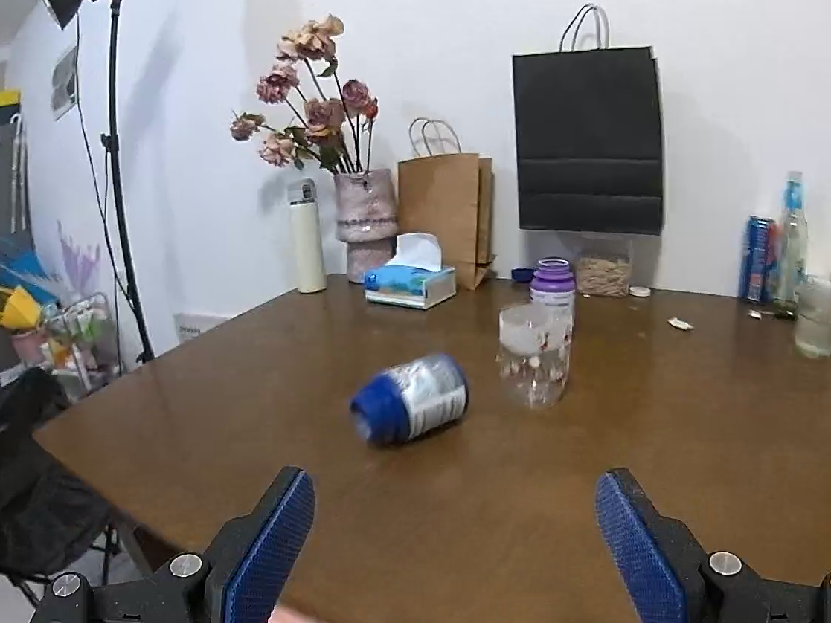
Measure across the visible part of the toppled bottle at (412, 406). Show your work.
Actual size ~ 6.7 cm
Endpoints: (396, 365), (424, 435)
Size in the image = sqrt((424 - 396)**2 + (435 - 365)**2) = 75 px
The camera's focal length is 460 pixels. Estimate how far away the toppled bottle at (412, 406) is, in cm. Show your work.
Distance = focal length * actual size / size in the image = 460 * 6.7 / 75 = 41.1 cm
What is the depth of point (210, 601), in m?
0.063
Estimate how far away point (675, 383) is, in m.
0.480
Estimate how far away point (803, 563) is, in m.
0.221
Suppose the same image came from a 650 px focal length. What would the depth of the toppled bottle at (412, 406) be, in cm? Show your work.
Distance = focal length * actual size / size in the image = 650 * 6.7 / 75 = 58.1 cm
